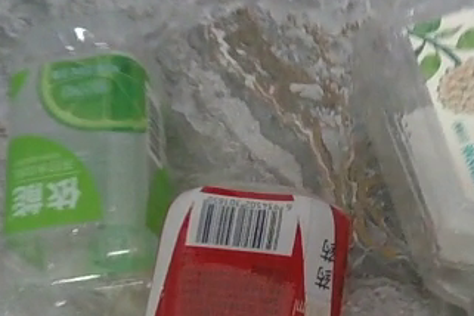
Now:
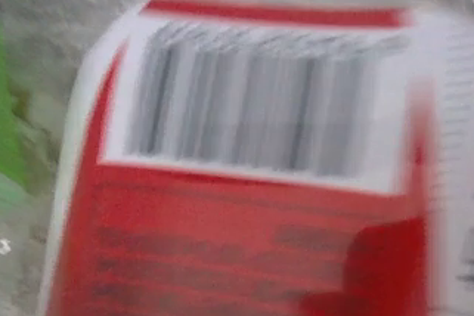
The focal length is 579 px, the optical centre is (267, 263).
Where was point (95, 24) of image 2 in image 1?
[213, 175]
